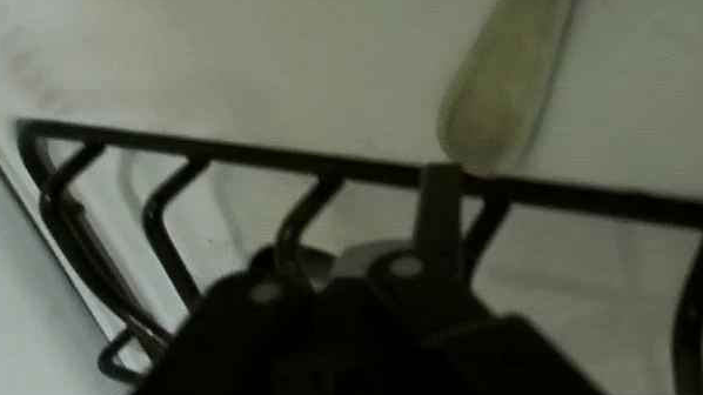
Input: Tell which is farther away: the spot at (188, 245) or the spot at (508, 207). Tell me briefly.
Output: Probably the spot at (188, 245).
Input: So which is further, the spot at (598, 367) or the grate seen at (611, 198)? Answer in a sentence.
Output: That's the spot at (598, 367).
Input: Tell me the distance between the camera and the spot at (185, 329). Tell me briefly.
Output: 0.112 m or so.
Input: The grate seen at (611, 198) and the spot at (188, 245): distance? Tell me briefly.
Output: Best guess: 0.198 m.
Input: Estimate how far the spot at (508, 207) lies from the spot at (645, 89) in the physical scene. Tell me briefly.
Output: About 0.057 m apart.
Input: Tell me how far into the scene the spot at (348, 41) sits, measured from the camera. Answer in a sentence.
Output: That's 0.214 m.
